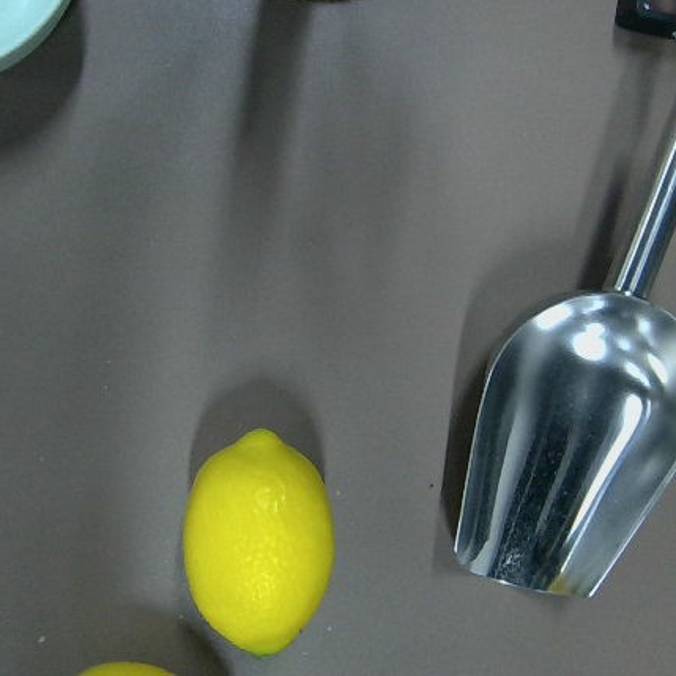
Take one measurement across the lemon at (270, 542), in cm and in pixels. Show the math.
Actual size ≈ 6.2 cm
Opposite edges: (183, 542), (333, 542)
Apparent size = 333 − 183 = 150 px
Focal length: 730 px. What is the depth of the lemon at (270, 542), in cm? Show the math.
Depth = focal length × actual size ÷ apparent size = 730 × 6.2 ÷ 150 = 30.2 cm
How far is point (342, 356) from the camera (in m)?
0.352
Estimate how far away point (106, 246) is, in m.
0.346
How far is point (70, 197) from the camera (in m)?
0.346
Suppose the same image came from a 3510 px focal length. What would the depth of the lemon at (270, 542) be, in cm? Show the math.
Depth = focal length × actual size ÷ apparent size = 3510 × 6.2 ÷ 150 = 145.1 cm
